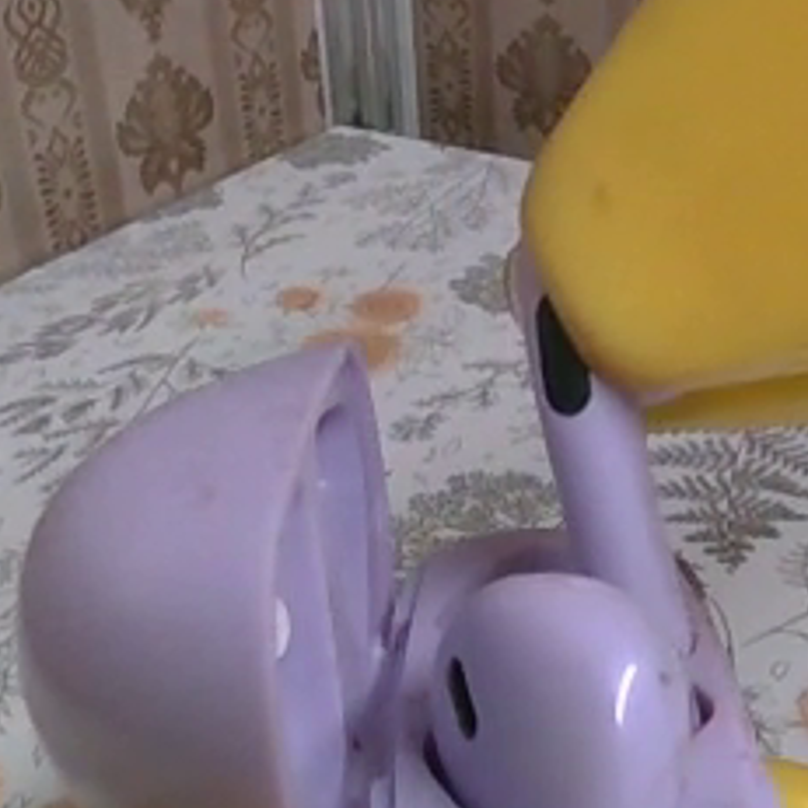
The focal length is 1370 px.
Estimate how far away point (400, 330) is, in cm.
54.6
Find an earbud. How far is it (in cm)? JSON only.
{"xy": [554, 704], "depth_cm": 6.2}
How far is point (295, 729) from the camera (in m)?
0.060
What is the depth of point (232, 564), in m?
0.060
